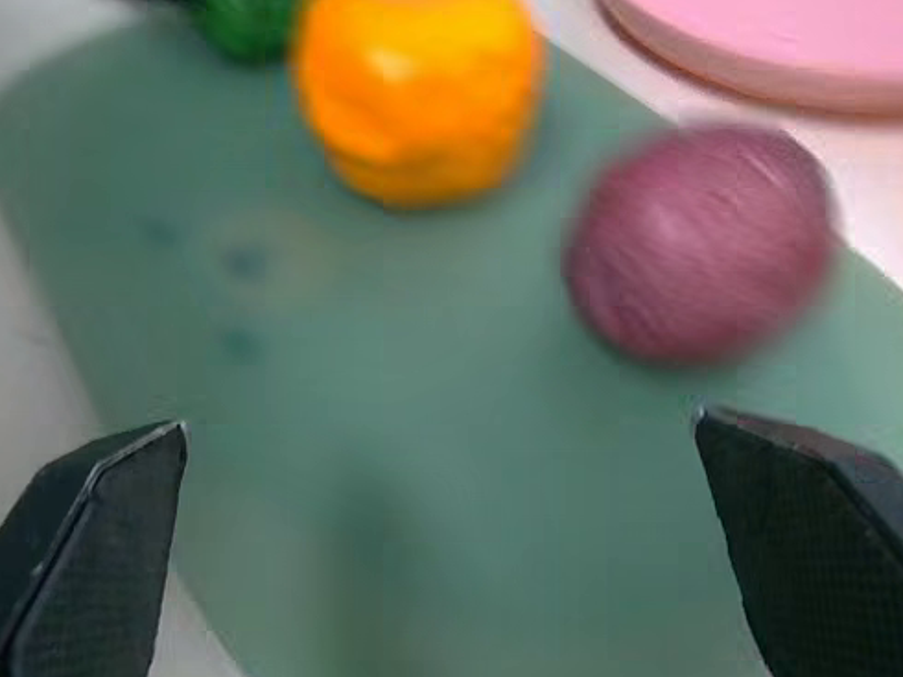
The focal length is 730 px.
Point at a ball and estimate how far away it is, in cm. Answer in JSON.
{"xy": [701, 248], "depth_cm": 16.7}
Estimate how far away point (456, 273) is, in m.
0.21
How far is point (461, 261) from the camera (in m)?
0.22
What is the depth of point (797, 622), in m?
0.08
